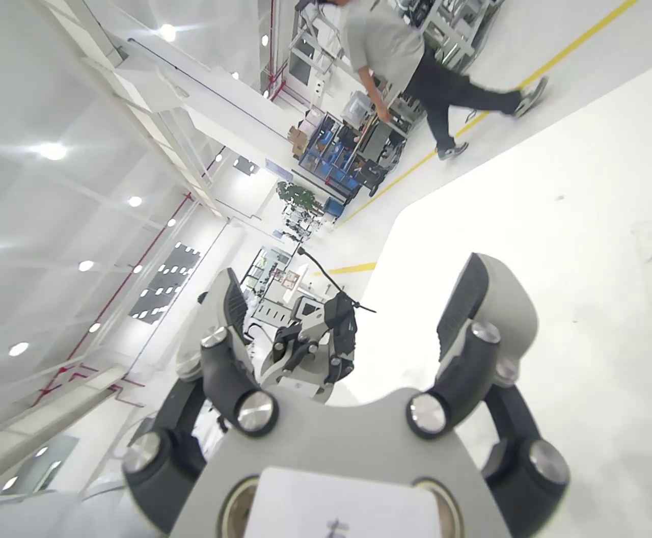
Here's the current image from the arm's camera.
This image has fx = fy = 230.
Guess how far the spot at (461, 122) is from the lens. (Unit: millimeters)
2569 mm

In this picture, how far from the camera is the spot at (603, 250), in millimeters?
246 mm

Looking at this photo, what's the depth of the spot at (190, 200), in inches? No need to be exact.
268 in

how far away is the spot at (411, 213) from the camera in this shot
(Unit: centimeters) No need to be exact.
75 cm

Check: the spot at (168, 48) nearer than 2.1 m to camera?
no

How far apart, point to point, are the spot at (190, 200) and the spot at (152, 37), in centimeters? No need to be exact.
387 cm

